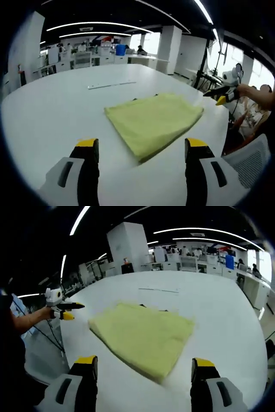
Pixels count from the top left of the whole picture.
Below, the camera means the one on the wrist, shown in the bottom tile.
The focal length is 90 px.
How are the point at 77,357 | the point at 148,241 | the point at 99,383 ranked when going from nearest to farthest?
the point at 99,383 < the point at 77,357 < the point at 148,241

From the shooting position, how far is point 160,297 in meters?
0.428

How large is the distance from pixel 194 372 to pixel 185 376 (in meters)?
0.101

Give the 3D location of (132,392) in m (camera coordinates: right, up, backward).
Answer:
(-0.021, -0.154, -0.136)

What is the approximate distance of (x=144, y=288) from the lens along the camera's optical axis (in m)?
0.580

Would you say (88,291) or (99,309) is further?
(88,291)

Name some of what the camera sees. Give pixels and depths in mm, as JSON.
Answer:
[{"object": "garment", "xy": [143, 337], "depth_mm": 255}]

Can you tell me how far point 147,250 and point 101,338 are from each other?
12.068 feet

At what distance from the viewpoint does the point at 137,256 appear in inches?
103.06

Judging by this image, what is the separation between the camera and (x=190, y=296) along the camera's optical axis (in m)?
0.384

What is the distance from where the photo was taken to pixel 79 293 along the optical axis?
1179 millimetres

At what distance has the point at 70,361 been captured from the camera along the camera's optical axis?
21.8 centimetres

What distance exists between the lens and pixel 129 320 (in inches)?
13.09

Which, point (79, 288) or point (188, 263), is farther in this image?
point (79, 288)

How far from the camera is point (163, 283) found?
59.4cm

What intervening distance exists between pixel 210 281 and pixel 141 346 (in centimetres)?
67.2

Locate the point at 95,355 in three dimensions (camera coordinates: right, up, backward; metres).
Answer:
(-0.141, -0.116, -0.230)

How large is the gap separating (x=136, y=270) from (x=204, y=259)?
2.962 m
